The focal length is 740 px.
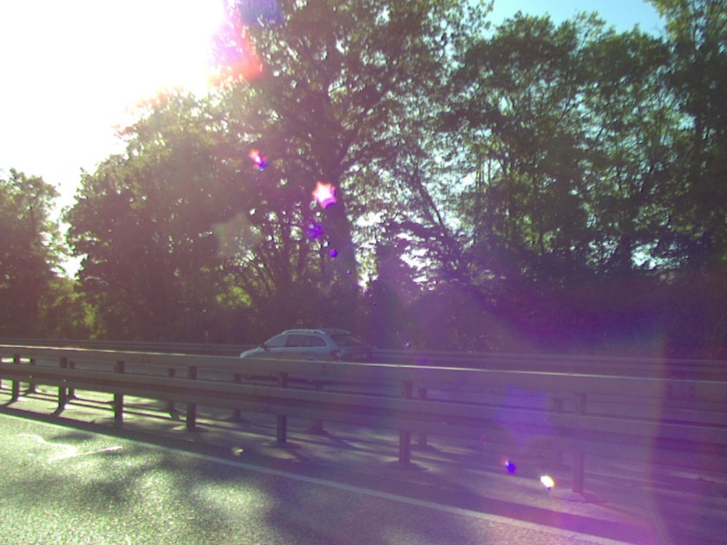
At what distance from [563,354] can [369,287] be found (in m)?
9.52

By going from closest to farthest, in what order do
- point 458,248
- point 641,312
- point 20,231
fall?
point 641,312 < point 458,248 < point 20,231

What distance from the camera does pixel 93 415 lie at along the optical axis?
11781 mm

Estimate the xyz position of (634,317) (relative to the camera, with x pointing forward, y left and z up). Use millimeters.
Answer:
(22507, -8317, -1350)

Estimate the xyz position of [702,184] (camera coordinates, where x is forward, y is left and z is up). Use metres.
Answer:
(23.60, -10.84, 2.74)

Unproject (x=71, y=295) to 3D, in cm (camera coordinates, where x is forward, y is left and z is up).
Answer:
(5048, 1966, -157)

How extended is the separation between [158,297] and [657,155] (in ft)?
90.9

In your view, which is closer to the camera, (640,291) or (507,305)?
(640,291)

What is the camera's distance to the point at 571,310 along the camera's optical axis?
23.8 m

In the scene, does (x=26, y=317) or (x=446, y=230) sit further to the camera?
(x=26, y=317)

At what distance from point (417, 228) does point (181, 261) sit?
18.1 metres

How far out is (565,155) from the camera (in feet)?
82.0

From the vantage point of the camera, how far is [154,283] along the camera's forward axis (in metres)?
41.4

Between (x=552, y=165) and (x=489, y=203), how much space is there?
820 centimetres

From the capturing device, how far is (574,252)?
24.4 meters

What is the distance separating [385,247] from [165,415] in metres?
16.1

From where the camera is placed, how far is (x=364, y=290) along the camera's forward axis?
109 ft

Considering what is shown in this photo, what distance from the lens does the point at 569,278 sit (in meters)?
24.4

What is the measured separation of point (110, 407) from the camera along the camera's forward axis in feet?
45.7

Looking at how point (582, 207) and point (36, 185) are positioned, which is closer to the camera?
point (582, 207)

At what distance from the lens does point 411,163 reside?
109 ft

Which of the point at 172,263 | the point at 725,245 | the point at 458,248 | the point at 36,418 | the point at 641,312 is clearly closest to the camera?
the point at 36,418

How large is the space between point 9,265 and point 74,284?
548 cm
